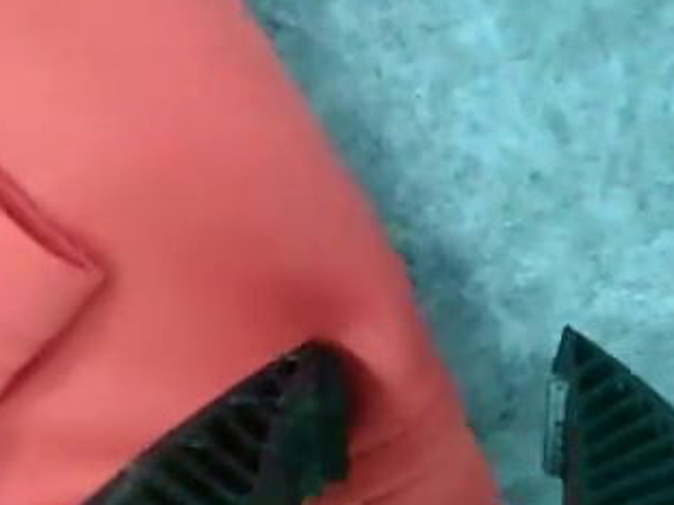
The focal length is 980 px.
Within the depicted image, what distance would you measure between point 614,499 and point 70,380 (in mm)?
80

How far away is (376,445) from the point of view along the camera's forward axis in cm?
13.6

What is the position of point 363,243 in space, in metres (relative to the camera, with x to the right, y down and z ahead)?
(0.003, -0.001, 0.125)

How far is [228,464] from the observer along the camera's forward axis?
10.8 centimetres

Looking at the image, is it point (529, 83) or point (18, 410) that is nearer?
point (529, 83)

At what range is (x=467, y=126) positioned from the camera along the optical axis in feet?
0.39

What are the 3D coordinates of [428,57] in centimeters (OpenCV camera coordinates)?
(1.1, -2.3, 11.7)

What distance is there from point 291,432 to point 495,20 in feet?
0.18

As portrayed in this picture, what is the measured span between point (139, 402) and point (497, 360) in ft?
0.17

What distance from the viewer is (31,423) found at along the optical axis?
0.482ft

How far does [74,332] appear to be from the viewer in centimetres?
14.0

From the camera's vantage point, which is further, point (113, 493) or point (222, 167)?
point (222, 167)

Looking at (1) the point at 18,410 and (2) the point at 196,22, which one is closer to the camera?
(2) the point at 196,22

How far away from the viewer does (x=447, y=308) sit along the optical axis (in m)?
0.13

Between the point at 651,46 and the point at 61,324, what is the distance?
0.09 m

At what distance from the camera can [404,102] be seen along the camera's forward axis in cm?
12.0

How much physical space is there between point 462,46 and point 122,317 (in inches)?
2.35

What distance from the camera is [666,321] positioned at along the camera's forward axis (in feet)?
0.42

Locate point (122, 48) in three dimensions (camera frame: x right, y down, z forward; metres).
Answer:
(-0.026, -0.025, 0.122)

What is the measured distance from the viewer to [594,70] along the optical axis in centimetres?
11.4
